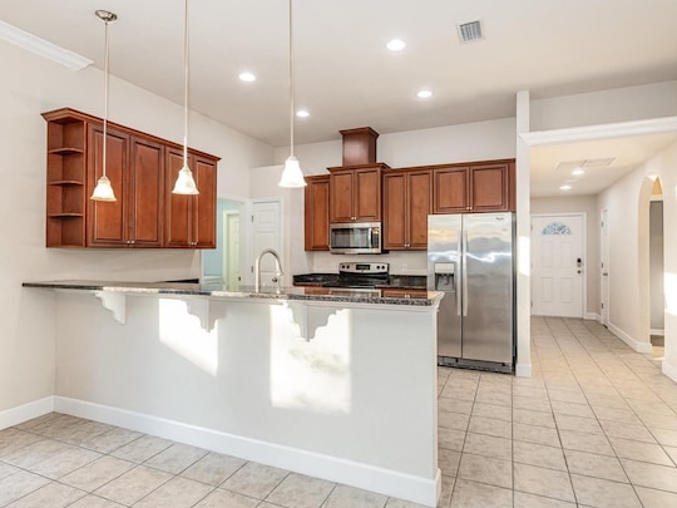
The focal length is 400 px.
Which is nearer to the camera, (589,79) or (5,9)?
(5,9)

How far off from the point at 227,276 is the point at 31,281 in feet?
11.7

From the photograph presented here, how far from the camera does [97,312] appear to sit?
317 cm

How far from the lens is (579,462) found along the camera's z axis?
8.05 ft

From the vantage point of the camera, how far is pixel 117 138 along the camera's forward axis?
11.1 feet

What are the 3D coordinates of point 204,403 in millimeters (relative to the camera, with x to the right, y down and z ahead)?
(-895, 1005, 2700)

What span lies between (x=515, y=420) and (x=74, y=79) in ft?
15.4

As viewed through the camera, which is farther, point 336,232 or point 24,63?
point 336,232

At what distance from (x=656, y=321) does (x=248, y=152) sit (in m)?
6.90

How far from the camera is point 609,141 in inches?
154

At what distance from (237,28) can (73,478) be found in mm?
3194

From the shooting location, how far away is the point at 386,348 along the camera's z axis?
2.16m

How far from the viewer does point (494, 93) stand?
13.8 feet

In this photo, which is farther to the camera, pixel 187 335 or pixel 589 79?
pixel 589 79

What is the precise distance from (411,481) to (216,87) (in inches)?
153

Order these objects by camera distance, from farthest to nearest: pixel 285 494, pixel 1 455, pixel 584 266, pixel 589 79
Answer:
pixel 584 266 → pixel 589 79 → pixel 1 455 → pixel 285 494

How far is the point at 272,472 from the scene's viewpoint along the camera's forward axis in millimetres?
2385

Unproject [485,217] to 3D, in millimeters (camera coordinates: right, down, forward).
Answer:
(1675, -412, 4434)

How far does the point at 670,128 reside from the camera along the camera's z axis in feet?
11.8

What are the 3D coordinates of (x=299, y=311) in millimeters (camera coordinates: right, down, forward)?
(-226, 334, 2303)

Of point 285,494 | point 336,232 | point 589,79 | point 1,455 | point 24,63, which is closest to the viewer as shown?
point 285,494

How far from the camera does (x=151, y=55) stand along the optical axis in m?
3.47

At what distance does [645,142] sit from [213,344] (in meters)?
4.51
